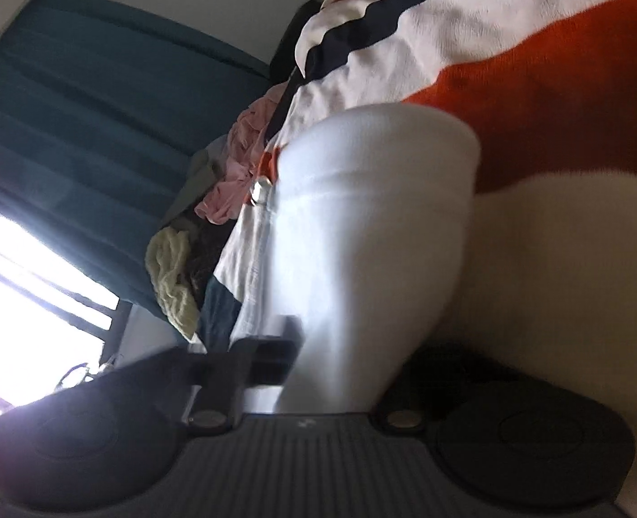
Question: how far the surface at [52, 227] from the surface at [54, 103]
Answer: 0.7 meters

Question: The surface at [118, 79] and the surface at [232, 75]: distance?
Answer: 0.6 meters

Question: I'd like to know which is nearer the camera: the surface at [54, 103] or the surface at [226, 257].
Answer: The surface at [226, 257]

